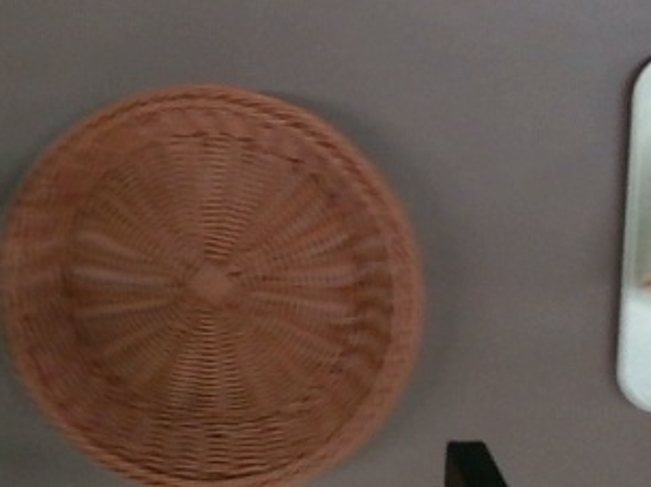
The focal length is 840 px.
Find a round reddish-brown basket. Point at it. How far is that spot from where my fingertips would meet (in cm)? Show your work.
Where the fingertips would meet: pixel (251, 441), depth ≈ 16.3 cm
Round reddish-brown basket: pixel (209, 271), depth ≈ 61.5 cm
Ahead = object depth - fingertip depth = 61.5 - 16.3 = 45.2 cm
Right of the fingertips ≈ -6.5 cm
Down from the fingertips ≈ 1.9 cm
Straight-line distance = √(ahead² + right² + down²) = √(45.2² + (-6.5)² + 1.9²) = 45.7 cm
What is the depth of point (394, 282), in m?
0.571
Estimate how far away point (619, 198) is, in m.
0.601
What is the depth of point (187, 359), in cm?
62.9
